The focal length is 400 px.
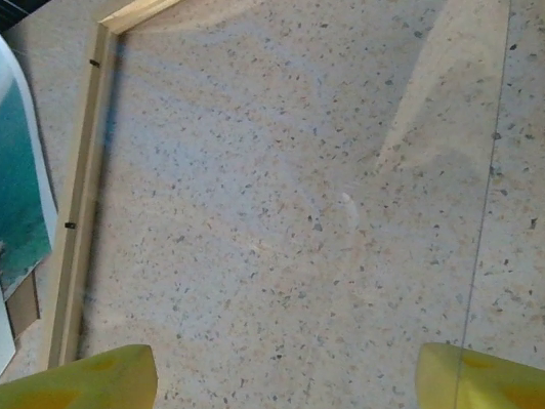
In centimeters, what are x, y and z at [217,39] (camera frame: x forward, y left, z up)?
(28.4, 3.8, 11.6)

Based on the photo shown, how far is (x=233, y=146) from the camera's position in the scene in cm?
25.4

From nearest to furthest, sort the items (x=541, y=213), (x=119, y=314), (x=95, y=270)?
(x=541, y=213) < (x=119, y=314) < (x=95, y=270)

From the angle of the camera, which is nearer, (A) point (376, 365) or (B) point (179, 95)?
(A) point (376, 365)

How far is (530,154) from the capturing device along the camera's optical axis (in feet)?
0.519

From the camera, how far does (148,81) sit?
1.057 ft

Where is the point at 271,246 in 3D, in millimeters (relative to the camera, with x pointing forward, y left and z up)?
(220, 0, -23)

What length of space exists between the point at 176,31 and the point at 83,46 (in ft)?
0.473

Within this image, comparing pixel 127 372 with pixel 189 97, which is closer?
pixel 127 372

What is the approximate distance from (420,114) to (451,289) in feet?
0.268

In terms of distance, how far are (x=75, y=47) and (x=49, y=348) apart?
0.294 meters

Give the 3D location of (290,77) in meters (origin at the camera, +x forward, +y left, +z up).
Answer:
(0.239, -0.011, 0.075)

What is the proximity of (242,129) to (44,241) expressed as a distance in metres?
0.229

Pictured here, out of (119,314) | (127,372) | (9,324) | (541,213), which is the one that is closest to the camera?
(127,372)

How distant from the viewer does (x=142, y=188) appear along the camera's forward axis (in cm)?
29.7

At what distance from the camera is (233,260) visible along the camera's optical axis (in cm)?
23.4

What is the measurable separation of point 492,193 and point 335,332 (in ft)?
0.305

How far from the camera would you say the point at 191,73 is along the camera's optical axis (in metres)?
0.293

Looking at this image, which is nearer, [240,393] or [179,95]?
[240,393]

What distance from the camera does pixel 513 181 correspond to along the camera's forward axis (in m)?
0.159

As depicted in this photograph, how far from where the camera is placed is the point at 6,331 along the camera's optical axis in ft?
1.200

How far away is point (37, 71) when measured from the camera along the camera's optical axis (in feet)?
1.485

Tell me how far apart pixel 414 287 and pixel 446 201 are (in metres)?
0.040
